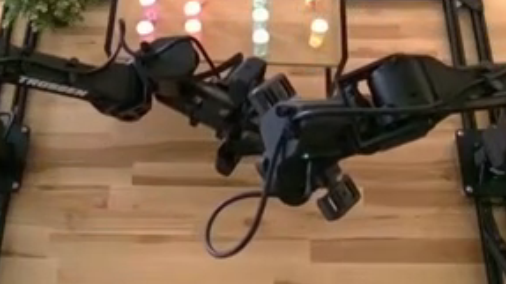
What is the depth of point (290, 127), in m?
0.54
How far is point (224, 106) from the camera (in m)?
0.76
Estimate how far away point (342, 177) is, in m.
0.67
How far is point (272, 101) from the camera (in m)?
0.66
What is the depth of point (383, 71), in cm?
53.3
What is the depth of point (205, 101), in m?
0.76
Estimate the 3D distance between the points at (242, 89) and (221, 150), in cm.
13.8
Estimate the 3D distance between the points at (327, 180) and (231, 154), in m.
0.19
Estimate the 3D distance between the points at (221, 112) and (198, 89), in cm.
4.9
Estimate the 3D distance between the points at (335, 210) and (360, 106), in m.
0.17
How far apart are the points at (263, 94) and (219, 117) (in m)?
0.12
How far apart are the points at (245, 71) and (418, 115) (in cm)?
25.2
